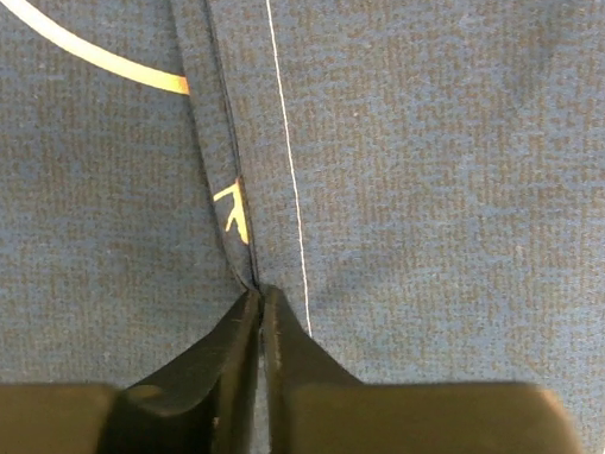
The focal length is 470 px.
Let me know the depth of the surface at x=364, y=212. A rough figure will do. 14 centimeters
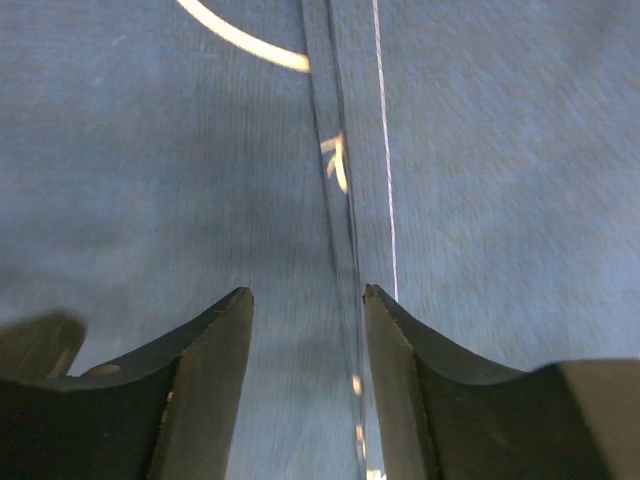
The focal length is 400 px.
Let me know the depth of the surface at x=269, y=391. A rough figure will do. 19 centimeters
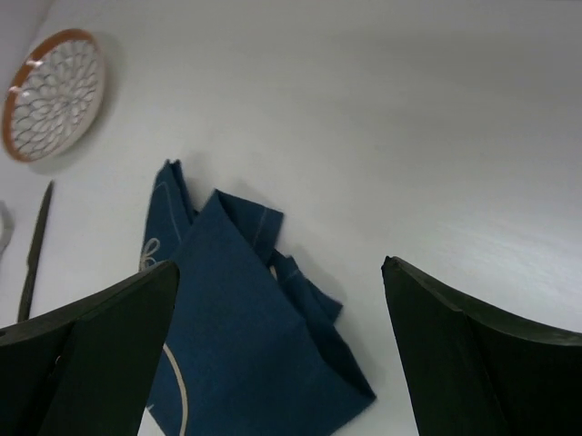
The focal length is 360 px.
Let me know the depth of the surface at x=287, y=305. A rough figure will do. 29 centimeters
